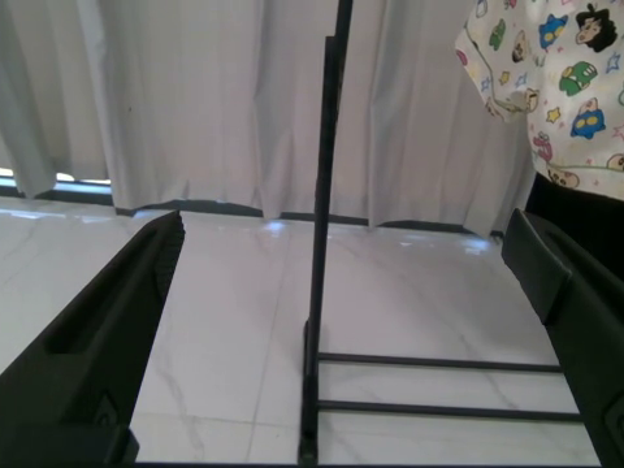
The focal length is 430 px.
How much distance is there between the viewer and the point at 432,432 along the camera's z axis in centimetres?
90.9

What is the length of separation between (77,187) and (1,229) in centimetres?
29.7

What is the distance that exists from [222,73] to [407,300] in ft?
3.17

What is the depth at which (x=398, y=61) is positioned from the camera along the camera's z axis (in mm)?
1419

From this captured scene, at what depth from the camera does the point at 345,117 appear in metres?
1.51

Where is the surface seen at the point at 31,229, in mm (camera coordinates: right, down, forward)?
(-979, -16, 1466)

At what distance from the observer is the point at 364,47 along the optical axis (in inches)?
55.19

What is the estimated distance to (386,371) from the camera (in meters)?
1.05

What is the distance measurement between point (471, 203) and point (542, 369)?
0.71 meters

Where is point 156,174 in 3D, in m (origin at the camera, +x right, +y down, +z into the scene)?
(-0.590, -0.226, 1.612)

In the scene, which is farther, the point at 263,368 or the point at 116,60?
the point at 116,60

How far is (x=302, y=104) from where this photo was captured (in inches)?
59.10

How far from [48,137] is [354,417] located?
1461 millimetres

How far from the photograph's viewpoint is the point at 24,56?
1414 millimetres

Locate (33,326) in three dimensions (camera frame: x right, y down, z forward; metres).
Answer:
(-0.716, 0.239, 1.076)

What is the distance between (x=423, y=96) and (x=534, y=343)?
87.2cm

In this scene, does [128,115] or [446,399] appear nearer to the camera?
[446,399]

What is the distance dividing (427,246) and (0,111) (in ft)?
5.01

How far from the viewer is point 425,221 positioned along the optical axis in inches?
65.77

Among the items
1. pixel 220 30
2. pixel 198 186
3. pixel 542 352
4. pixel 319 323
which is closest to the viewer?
pixel 319 323

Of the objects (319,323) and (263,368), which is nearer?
(319,323)

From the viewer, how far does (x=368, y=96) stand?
147.6cm

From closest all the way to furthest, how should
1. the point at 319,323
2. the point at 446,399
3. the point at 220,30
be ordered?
the point at 319,323 < the point at 446,399 < the point at 220,30
